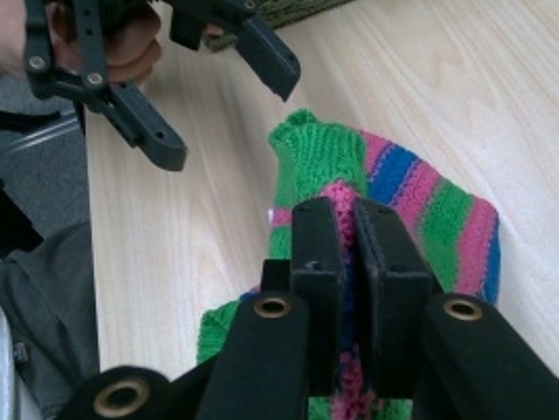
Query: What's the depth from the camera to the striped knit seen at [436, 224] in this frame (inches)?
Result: Roughly 8.2 inches.
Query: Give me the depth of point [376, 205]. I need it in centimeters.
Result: Roughly 11.7 centimeters.
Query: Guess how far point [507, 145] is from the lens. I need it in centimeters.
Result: Roughly 24.8 centimeters.
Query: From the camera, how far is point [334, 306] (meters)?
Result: Roughly 0.079 meters.
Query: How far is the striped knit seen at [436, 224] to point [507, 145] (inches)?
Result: Roughly 3.2 inches.
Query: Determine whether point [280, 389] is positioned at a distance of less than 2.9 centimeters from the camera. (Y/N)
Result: N.
